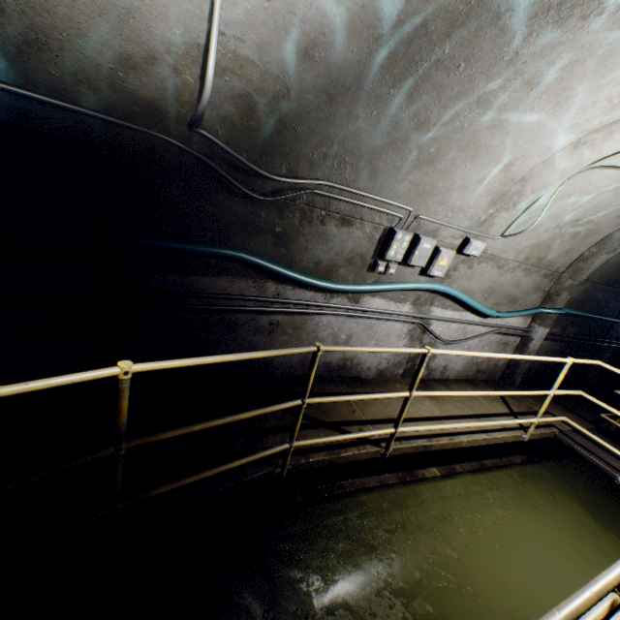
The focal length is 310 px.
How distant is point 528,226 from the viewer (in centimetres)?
439

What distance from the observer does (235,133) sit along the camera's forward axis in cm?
252

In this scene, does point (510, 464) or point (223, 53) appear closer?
point (223, 53)

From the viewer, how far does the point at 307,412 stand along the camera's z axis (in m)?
3.66

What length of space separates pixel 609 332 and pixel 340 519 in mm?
7390

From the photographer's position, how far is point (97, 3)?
5.50ft

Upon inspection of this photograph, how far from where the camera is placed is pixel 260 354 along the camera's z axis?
210 centimetres

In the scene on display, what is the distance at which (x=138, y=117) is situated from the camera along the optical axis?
2.17 meters

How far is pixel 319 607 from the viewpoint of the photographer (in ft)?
8.94

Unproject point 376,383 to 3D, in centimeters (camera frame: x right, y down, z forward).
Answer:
(102, 112, 476)

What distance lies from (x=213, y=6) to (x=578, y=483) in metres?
7.80

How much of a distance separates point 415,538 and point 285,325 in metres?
2.89

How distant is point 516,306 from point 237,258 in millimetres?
4970

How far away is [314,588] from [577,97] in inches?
195

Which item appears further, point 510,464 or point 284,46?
point 510,464

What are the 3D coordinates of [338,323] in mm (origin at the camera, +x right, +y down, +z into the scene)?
(390, 179, 4234)

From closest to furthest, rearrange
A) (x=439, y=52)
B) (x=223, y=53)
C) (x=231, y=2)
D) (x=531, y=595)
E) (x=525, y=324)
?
(x=231, y=2) → (x=223, y=53) → (x=439, y=52) → (x=531, y=595) → (x=525, y=324)

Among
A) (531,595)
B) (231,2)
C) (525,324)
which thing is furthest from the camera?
(525,324)

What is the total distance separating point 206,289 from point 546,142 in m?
3.80

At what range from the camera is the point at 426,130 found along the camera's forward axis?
2961mm

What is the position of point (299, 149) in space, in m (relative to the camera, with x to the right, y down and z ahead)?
(-0.09, -1.48, 2.86)

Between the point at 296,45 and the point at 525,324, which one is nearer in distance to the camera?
the point at 296,45

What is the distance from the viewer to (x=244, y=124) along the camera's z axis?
2496mm
